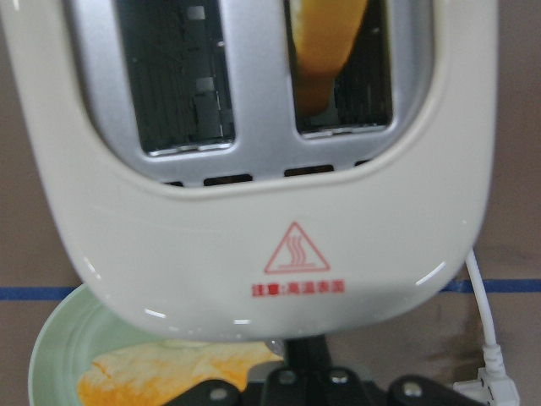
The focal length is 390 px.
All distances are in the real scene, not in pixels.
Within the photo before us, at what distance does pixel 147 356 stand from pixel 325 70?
0.719 feet

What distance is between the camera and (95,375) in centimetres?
25.0

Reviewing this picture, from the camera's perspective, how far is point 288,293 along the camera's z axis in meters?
0.107

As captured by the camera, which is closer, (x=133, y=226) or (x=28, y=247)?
(x=133, y=226)

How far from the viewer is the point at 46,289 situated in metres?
0.271

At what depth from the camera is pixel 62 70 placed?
0.098m

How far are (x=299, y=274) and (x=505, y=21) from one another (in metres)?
0.234

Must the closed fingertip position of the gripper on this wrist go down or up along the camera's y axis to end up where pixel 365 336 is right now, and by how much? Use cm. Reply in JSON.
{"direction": "down", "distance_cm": 3.7}

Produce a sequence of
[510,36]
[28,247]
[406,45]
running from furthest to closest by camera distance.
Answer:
[28,247], [510,36], [406,45]

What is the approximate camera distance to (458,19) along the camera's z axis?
9.4 centimetres

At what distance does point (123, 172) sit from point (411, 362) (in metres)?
0.261

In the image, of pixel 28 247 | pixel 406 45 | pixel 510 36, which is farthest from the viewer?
pixel 28 247

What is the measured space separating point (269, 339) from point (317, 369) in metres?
0.020

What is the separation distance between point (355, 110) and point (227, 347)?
0.613 ft

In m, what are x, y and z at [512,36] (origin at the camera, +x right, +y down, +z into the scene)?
(0.149, -0.103, 0.244)

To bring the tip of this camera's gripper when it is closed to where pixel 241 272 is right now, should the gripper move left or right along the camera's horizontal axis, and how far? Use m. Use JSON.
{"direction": "left", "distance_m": 0.020}

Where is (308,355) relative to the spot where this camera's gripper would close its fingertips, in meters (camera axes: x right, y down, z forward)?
(0.000, -0.009, -0.032)

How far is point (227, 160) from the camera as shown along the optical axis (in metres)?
0.105

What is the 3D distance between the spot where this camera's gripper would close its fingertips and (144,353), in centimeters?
13.8

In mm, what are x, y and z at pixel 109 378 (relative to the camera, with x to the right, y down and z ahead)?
(-105, 112, 246)

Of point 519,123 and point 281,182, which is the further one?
point 519,123

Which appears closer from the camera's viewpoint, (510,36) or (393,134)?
(393,134)

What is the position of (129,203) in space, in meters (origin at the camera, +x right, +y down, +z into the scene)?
(-0.039, 0.001, 0.104)

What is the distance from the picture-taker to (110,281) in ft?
0.355

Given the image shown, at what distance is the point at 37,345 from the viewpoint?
10.02 inches

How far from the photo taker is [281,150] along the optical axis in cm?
10.4
